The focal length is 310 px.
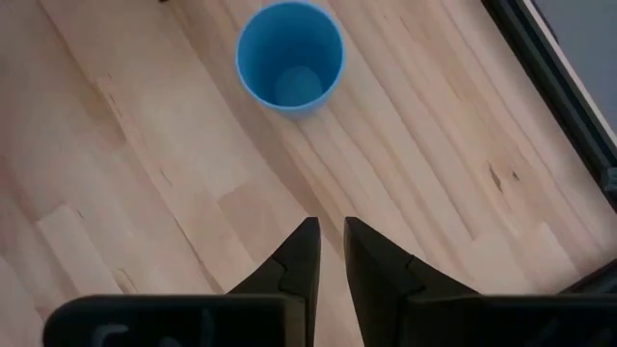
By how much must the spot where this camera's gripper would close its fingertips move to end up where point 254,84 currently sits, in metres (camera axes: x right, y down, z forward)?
(-0.052, -0.093, 0.149)

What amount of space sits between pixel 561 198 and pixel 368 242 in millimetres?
340

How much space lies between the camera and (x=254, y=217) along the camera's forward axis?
32.8 centimetres

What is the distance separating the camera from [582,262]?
321 millimetres

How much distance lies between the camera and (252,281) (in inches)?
2.52

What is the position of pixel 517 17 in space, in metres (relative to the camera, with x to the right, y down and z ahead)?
(0.207, -0.154, 0.304)

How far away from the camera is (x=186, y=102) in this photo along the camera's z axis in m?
0.328

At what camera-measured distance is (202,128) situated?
328mm

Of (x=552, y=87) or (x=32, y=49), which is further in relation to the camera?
(x=32, y=49)

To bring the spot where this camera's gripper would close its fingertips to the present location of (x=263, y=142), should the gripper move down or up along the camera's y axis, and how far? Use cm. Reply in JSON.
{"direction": "up", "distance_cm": 5.2}

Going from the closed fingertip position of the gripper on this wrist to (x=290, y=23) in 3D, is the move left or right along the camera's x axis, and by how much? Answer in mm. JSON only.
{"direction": "left", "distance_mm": 22}

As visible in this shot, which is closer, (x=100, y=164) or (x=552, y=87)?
(x=552, y=87)

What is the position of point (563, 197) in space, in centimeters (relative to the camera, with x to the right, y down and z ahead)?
(26.5, 2.3, 32.0)

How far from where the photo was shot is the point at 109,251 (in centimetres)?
33.2

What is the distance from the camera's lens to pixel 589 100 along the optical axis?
0.307 metres

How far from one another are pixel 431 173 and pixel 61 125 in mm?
393

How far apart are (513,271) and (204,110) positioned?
1.186 ft

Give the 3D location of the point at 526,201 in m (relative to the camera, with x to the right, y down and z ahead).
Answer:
(0.228, 0.028, 0.321)

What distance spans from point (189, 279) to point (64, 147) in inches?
7.61

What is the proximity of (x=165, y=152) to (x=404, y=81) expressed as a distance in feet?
0.850

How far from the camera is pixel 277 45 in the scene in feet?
0.898

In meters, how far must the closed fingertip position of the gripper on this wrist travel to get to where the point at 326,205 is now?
0.218

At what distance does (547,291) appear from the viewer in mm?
322

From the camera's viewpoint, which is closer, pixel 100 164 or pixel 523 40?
pixel 523 40

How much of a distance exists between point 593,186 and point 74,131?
54.4cm
